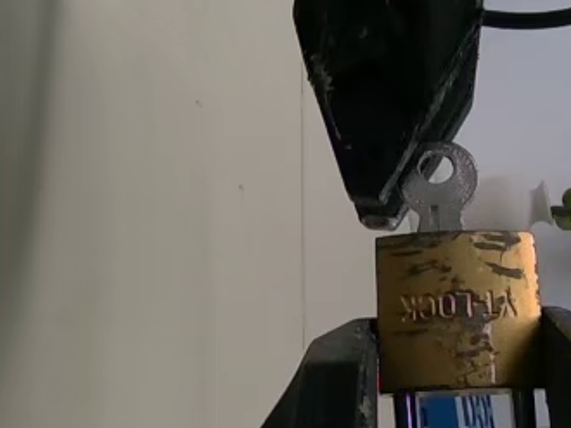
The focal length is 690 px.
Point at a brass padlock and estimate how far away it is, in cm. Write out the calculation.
Location: (459, 309)
Edge pixels: (377, 313), (540, 308)
Size in pixels = √((540 - 377)² + (313 - 308)²) = 163 px
Physical size ≈ 2.4 cm
Distance = focal length · physical size / size in pixels = 690 · 2.4 / 163 = 10.2 cm
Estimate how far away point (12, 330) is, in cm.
18.3
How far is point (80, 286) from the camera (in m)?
0.211
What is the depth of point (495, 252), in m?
0.100
